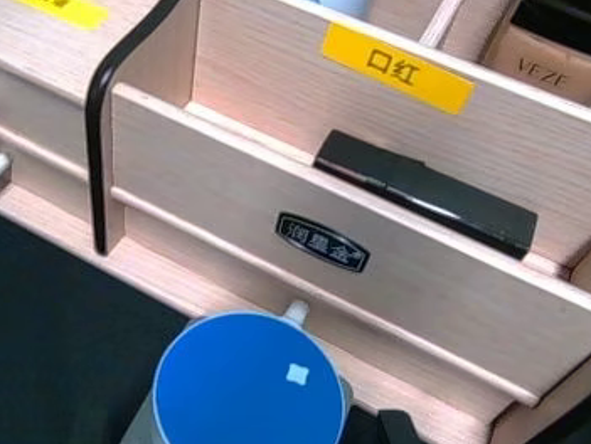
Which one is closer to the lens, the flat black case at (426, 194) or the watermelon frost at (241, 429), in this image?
watermelon frost
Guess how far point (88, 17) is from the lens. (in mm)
233
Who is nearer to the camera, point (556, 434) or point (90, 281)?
point (556, 434)
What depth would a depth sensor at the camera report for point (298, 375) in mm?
190
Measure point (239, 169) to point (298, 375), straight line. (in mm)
63
